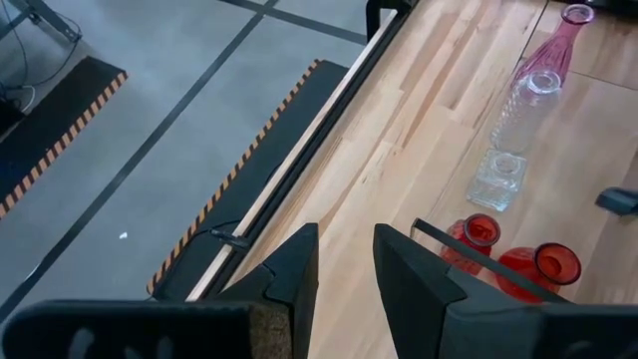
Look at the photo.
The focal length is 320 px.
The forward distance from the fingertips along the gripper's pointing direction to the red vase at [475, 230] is 0.215 metres.
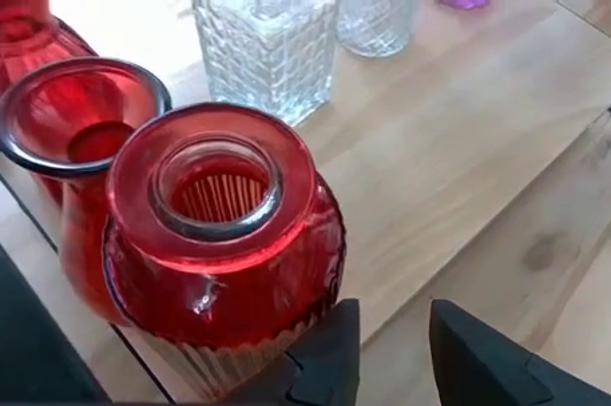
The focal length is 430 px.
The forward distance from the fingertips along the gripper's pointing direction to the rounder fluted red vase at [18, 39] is 0.052 metres.
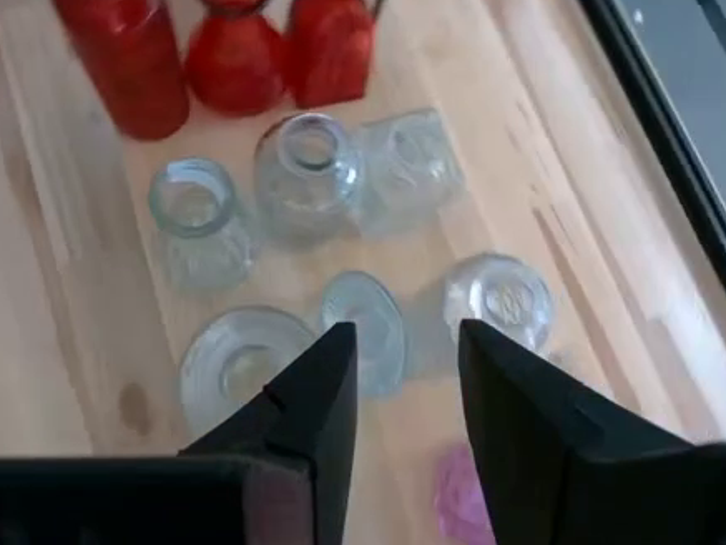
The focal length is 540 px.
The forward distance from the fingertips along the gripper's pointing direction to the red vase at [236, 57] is 0.238 metres.
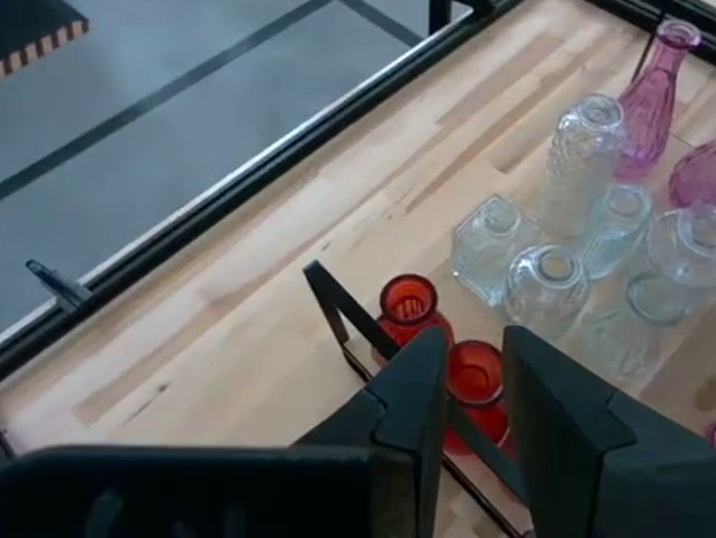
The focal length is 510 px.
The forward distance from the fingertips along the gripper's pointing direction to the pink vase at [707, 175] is 0.339 metres.
